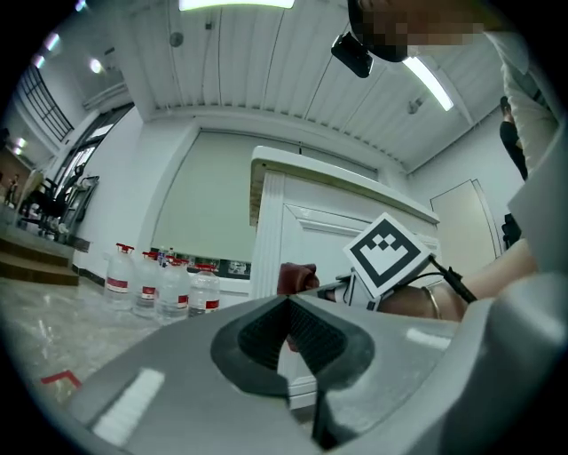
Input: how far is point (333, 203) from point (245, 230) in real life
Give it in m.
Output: 1.26 m
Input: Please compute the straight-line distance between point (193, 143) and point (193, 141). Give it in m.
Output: 0.05 m
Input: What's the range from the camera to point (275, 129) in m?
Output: 1.88 m
